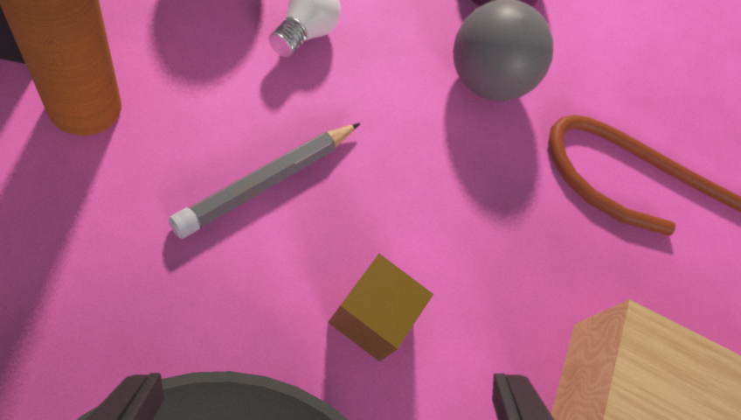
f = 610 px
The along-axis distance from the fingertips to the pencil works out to 12.3 cm.
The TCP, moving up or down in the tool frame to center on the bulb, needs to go 6.0 cm up.
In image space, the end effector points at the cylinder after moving up.
